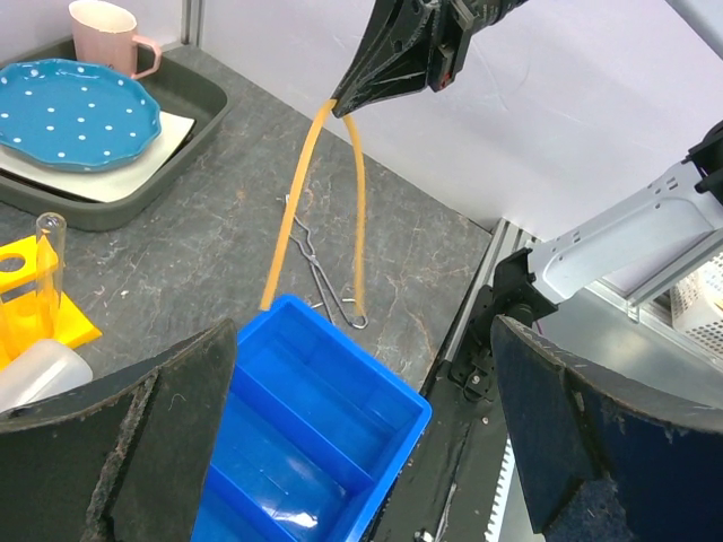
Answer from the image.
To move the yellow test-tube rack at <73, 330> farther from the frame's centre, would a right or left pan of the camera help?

right

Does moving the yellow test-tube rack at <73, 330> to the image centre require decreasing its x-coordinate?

no

